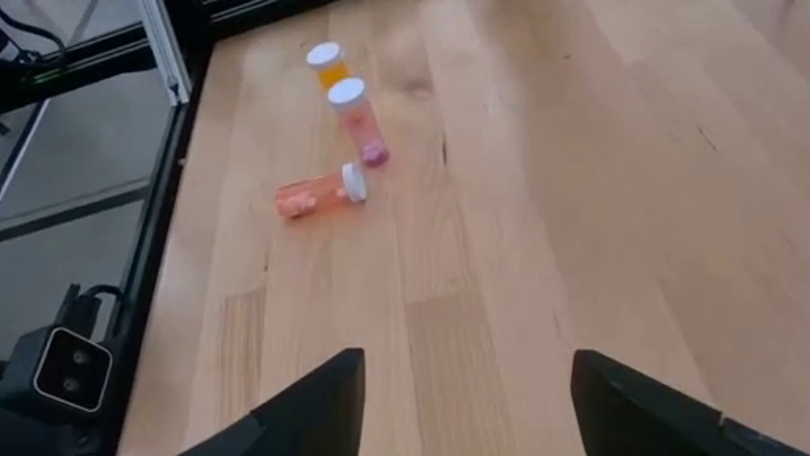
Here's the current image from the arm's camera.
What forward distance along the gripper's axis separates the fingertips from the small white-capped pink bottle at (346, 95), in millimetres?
Close to 268 mm.

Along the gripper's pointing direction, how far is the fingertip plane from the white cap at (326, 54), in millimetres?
Approx. 317 mm.

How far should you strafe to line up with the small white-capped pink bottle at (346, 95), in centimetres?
Maybe 6.5 cm to the left.

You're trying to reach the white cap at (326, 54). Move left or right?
Left, as far as I can tell.

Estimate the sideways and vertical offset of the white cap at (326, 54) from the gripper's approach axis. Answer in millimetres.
It's 86 mm to the left and 81 mm up in the gripper's frame.

